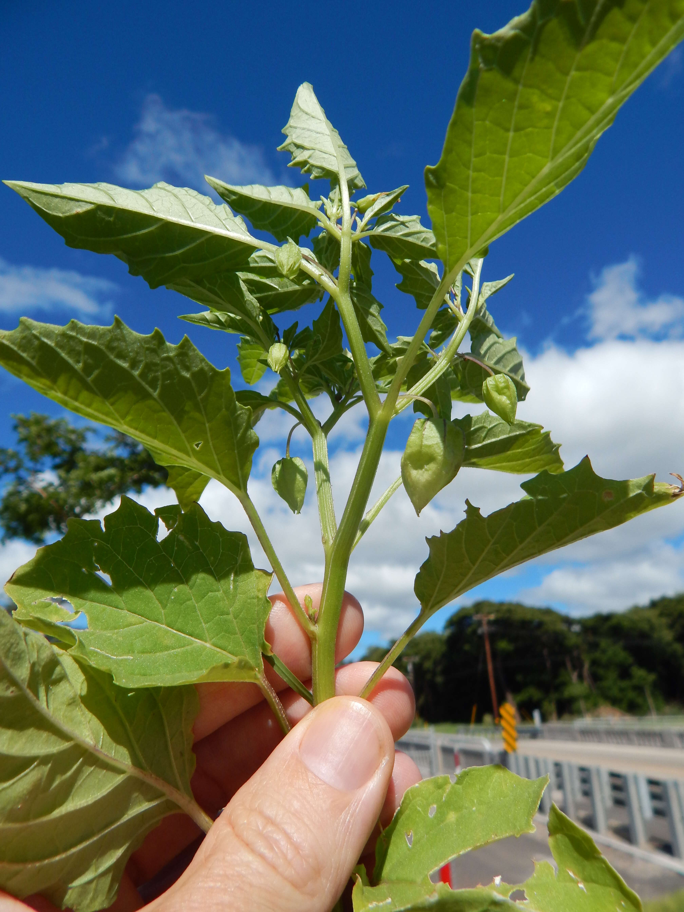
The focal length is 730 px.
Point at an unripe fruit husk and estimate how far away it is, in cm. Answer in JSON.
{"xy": [430, 459], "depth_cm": 15.5}
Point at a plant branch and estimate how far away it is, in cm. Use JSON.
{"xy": [317, 462], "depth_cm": 17.8}
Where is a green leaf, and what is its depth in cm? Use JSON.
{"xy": [150, 597], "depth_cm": 15.7}
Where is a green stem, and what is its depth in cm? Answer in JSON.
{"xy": [341, 563], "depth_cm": 16.0}
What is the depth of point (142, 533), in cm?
16.1
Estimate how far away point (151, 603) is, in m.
0.16
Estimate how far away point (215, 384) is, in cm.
14.9
